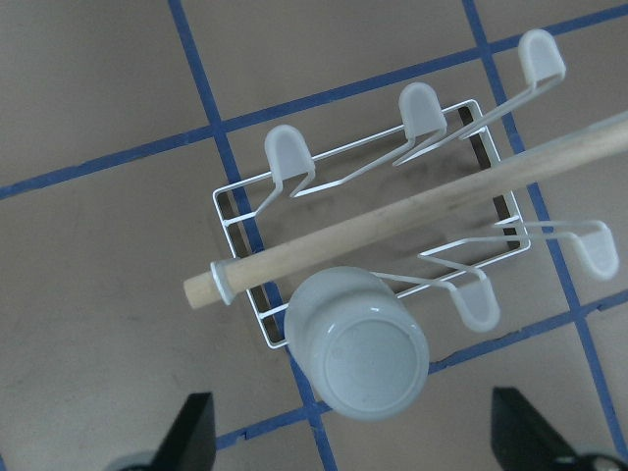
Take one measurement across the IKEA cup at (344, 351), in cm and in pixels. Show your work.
True size ≈ 5.8 cm
Endpoints: (307, 378), (406, 309)
Size in pixels = √((406 - 307)² + (378 - 309)²) = 121 px
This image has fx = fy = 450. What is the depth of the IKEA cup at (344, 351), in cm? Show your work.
Depth = focal length · true size / size in pixels = 450 · 5.8 / 121 = 21.6 cm
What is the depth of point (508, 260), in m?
0.383
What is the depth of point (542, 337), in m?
0.382
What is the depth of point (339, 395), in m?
0.208
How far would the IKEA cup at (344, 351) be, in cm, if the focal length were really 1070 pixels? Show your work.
Depth = focal length · true size / size in pixels = 1070 · 5.8 / 121 = 51.3 cm
